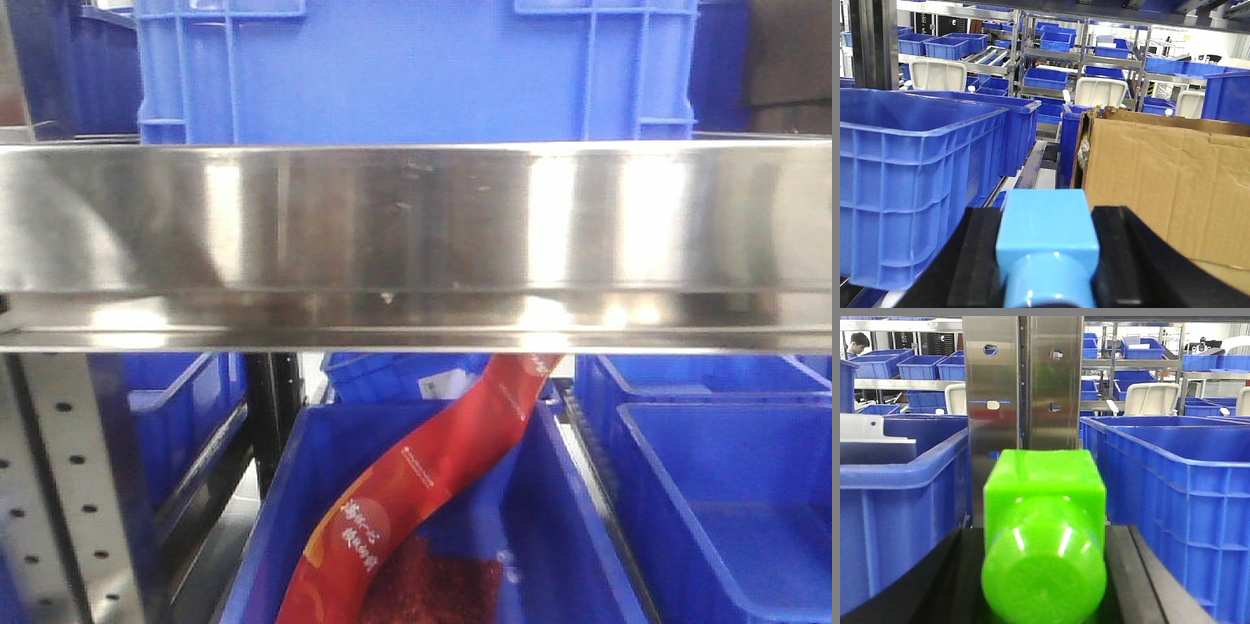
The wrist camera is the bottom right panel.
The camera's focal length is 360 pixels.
Q1. Could you check which is nearer to the camera, the bright green block located at (x=1045, y=530) or the spot at (x=1140, y=523)?
A1. the bright green block located at (x=1045, y=530)

Q2. Which one is closer to the lens, the spot at (x=881, y=569) or the spot at (x=1052, y=617), in this image?
A2. the spot at (x=1052, y=617)

Q3. Could you estimate how far the spot at (x=1079, y=469) is from the camera?
A3. 10.2 centimeters

Q4. Which is more close to camera, the spot at (x=862, y=605) or the spot at (x=1106, y=437)?
A4. the spot at (x=862, y=605)

Q5. What's the z-distance of the spot at (x=1002, y=342) from the camera?
A5. 29.9 centimeters

Q6. Please estimate how far the spot at (x=1002, y=342) lies from the bright green block located at (x=1045, y=530).
A6. 25.2 centimeters

Q7. Give the 3D distance separating the spot at (x=881, y=569) and the spot at (x=1079, y=469).
A7. 24.1 centimeters

